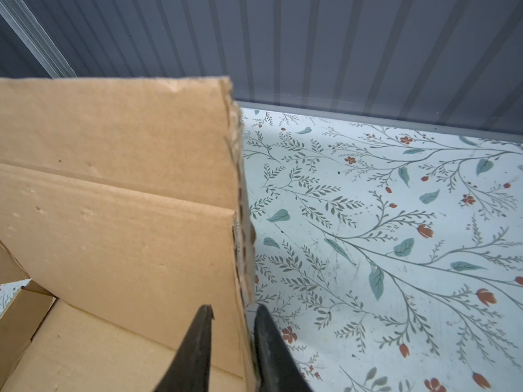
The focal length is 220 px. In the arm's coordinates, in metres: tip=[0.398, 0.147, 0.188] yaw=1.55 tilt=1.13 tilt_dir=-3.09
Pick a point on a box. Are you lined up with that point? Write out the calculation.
Box: pixel (88, 193)
Going straight down, the gripper lands at: (230, 316)
Error right in the image ~ -0.070 m
Error up in the image ~ 0.052 m
Image right, in the arm's axes = (cos(yaw), sin(yaw)) = (cos(1.55), sin(1.55)) = (0.021, 1.000)
Image up, in the arm's axes = (-sin(yaw), cos(yaw)) = (-1.000, 0.021)
Move = error right * image right + error up * image up = -0.070 * (0.021, 1.000) + 0.052 * (-1.000, 0.021) = (-0.053, -0.069) m
Goal = tip + move = (0.398, 0.147) + (-0.053, -0.069) = (0.345, 0.078) m
Length of the move = sqrt((-0.053)**2 + (-0.069)**2) = 0.087 m
Lined up (within 0.02 m)? 0.087 >= 0.02, so no
